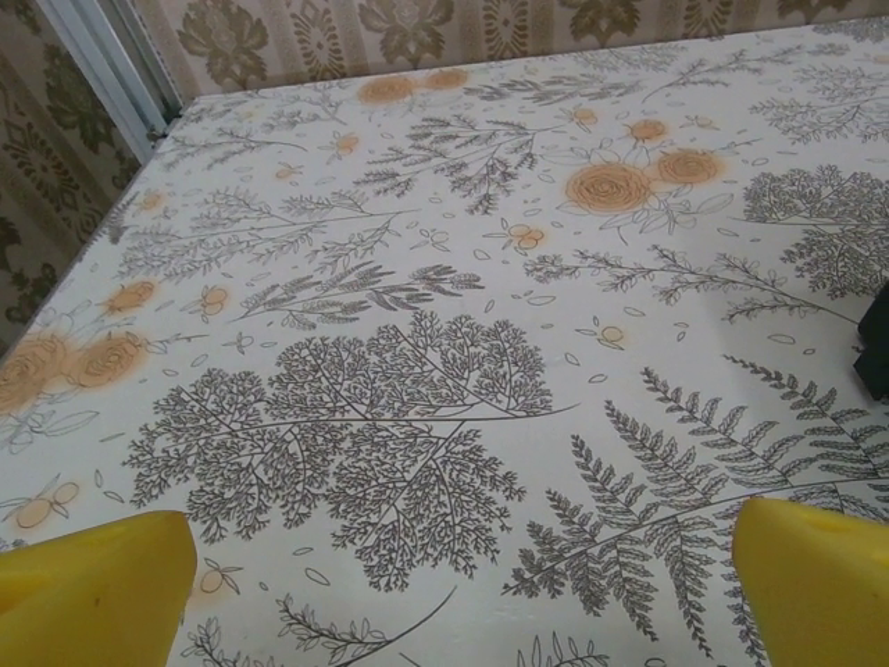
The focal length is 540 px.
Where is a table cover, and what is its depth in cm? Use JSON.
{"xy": [461, 346], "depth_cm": 21.0}
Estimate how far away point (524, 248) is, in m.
0.242
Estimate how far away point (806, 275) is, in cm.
21.0
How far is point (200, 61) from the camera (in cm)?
42.2
